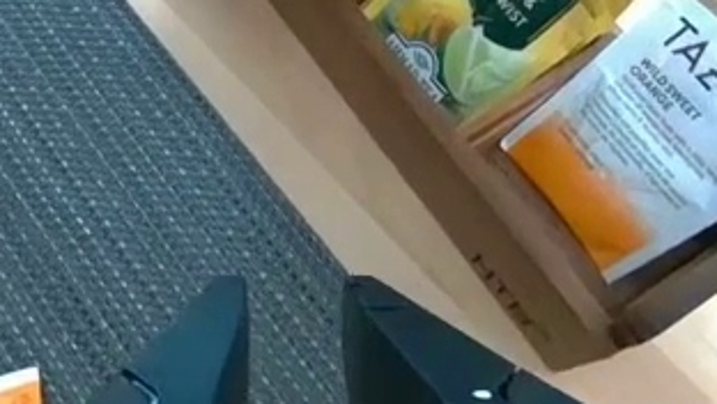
- the surface at (561, 278) camera depth: 0.247 m.
- the surface at (173, 260) depth: 0.281 m.
- measured depth of the wooden tray at (426, 148): 0.275 m.
- the surface at (139, 327) camera distance: 0.271 m.
- the surface at (152, 49) camera range: 0.309 m.
- the surface at (522, 299) z-depth: 0.273 m.
